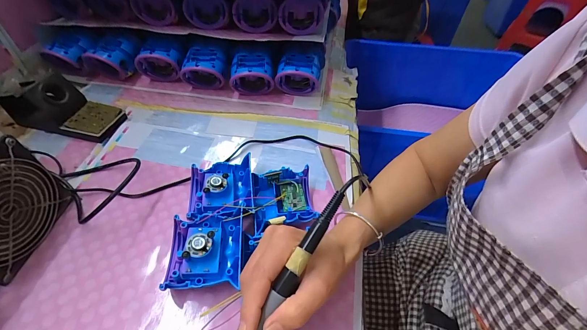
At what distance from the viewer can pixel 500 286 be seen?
20.2 cm

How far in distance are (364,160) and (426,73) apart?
1.783 ft

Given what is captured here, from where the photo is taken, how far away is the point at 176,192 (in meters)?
0.39

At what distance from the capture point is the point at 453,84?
106.0 cm

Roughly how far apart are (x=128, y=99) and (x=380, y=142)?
55.9 centimetres

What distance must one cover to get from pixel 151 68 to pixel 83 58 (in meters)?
0.12

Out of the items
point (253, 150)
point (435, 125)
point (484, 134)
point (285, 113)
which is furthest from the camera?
point (435, 125)

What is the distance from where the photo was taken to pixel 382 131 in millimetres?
670

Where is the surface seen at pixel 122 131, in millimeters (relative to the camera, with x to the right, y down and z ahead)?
(-280, -54, 458)

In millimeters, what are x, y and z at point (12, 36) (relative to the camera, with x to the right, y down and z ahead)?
(-496, -226, 493)

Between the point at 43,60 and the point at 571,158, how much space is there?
0.79 meters

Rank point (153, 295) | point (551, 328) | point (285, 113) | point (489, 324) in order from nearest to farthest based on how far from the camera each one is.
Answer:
point (551, 328), point (489, 324), point (153, 295), point (285, 113)

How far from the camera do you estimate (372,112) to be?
1.13 meters

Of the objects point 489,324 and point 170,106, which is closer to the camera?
point 489,324

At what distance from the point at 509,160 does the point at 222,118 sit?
412 mm

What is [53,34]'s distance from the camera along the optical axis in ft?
1.78

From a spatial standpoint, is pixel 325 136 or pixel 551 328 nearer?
pixel 551 328

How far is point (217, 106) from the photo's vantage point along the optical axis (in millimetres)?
522

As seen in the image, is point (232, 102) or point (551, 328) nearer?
point (551, 328)

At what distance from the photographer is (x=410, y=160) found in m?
0.37

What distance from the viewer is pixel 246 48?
516mm

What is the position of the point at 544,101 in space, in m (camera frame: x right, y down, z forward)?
(0.178, -0.045, 0.199)

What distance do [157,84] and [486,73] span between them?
111.2 centimetres
